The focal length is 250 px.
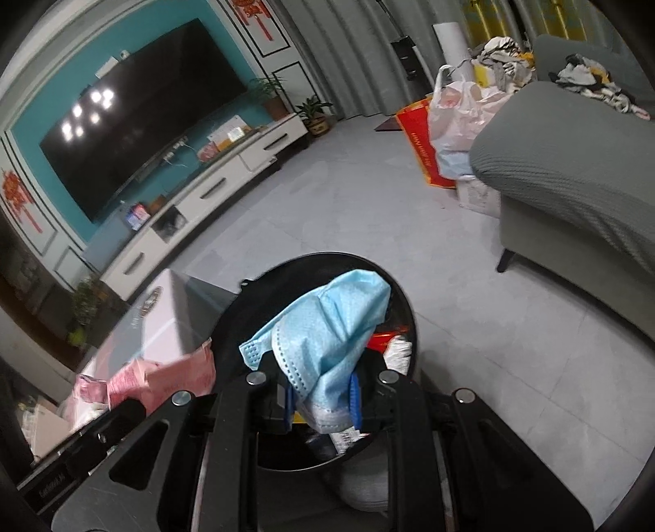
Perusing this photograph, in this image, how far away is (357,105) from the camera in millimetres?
2043

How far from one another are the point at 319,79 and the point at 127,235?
86.44 inches

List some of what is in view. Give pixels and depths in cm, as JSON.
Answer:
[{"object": "blue face mask", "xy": [328, 327], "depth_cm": 8.5}]

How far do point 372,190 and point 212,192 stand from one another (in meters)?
1.197

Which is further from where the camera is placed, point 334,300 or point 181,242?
point 181,242

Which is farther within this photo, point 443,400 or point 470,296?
point 470,296

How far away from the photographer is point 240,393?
0.219 ft

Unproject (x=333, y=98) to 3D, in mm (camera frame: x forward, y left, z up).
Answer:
(2104, -90, 1672)

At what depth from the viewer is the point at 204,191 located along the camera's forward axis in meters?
1.644

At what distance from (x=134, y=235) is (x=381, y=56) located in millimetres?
2286

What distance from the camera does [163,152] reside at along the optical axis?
1.534 metres

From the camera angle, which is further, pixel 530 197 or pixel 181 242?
pixel 181 242

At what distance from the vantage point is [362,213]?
1046 mm

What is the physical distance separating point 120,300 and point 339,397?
2.146 m

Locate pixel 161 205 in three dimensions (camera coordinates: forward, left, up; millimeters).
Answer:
(1527, 1183, 444)

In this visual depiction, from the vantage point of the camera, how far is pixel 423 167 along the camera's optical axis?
927mm

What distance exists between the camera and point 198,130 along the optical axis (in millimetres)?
1650

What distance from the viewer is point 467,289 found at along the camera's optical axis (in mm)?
610
